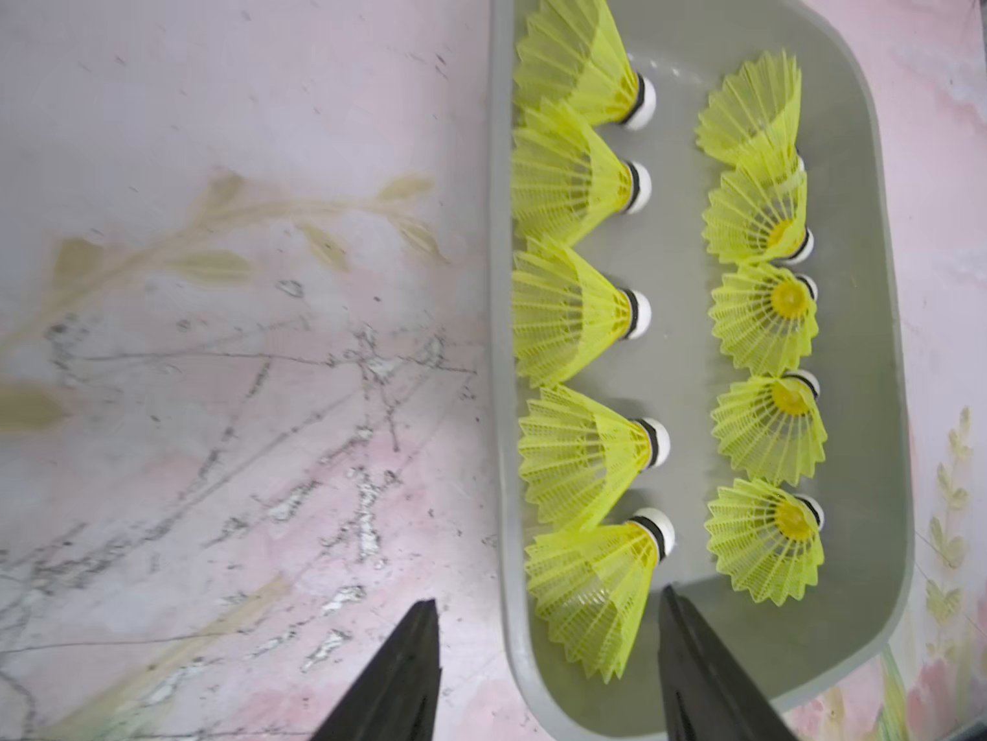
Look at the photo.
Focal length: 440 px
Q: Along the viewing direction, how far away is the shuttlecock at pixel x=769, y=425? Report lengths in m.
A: Depth: 0.270 m.
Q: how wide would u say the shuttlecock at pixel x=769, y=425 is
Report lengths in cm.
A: 5.9 cm wide.
